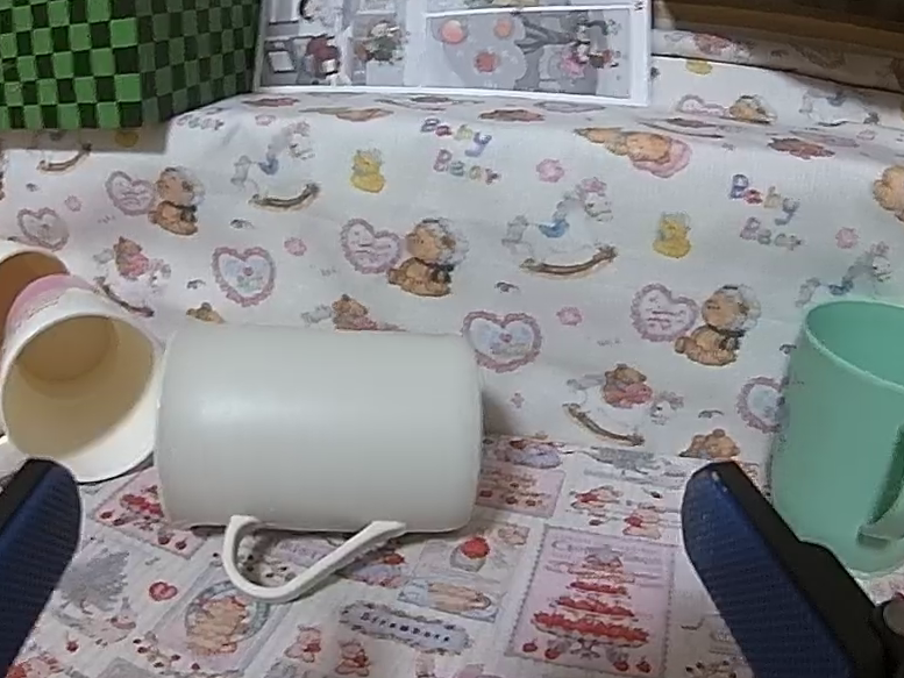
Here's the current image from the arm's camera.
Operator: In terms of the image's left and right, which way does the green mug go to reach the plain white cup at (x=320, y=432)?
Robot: left
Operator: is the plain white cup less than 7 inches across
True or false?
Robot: true
